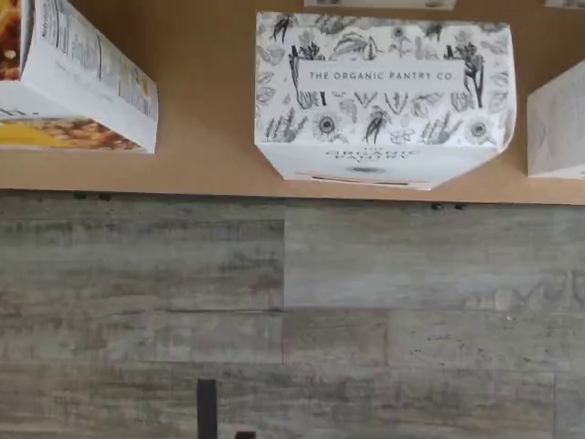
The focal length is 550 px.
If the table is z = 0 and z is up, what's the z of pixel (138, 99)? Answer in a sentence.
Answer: Pixel (138, 99) is 0.051 m above the table.
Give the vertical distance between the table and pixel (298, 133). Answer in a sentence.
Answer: Relative to the table, the height of pixel (298, 133) is 0.181 m.
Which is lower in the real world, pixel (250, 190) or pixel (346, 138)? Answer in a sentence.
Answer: Of pixel (250, 190) and pixel (346, 138), pixel (250, 190) is lower.
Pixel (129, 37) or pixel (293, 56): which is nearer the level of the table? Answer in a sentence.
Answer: Of pixel (129, 37) and pixel (293, 56), pixel (129, 37) is lower.
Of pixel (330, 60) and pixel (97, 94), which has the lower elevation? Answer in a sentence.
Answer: The one that's lower is pixel (97, 94).
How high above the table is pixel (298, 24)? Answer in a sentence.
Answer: Pixel (298, 24) is 0.183 m above the table.
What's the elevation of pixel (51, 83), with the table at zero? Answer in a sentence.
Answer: Pixel (51, 83) is 0.174 m above the table.
